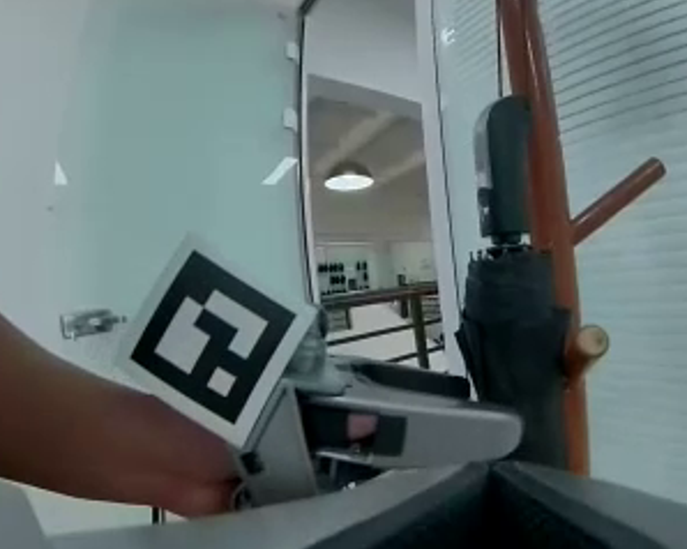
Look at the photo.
Prompt: What's the distance to pixel column 501, row 111 from the camera position? Measure in inches.
Response: 7.5

Prompt: In this picture, how far from the camera is pixel column 542, row 74? Measure in inches.
Response: 7.9

Prompt: does the camera sit more than 100 in from pixel column 346, row 1
Response: no

Prompt: How far does pixel column 616, row 344 lie from the point of view of this shot? Measure in inches.
Response: 13.8

Prompt: What's farther from the viewpoint: pixel column 411, row 298 or pixel column 676, row 370?
Response: pixel column 411, row 298

Prompt: Tell me the distance between the camera and pixel column 206, row 508. Measure in inches.
Response: 6.3

